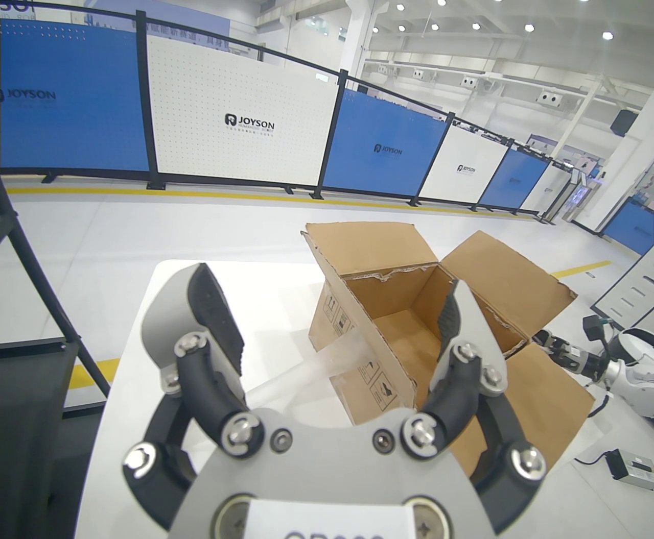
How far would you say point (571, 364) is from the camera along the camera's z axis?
0.522 meters

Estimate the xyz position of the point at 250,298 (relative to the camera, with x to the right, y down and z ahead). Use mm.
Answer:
(-183, 65, 546)

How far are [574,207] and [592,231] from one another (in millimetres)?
618

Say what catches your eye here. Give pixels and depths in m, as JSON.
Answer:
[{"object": "box", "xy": [404, 337], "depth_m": 0.563}]

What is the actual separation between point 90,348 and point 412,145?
10.320 feet

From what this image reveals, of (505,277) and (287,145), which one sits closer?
(505,277)

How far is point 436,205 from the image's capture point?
3.546m

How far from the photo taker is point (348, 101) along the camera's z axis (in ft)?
7.295

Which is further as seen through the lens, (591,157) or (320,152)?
(591,157)

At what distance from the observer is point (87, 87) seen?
144.8 centimetres

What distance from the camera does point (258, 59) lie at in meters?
1.782

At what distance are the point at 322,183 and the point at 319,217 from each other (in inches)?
21.07

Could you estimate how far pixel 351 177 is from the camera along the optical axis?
2.746 metres

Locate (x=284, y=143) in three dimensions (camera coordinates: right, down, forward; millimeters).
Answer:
(-441, -1183, 2243)

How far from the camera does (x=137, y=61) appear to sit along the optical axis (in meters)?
1.485

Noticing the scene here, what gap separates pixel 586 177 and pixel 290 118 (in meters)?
6.100

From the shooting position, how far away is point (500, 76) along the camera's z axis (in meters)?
4.645

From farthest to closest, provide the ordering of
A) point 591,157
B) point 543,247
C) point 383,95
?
point 591,157
point 543,247
point 383,95
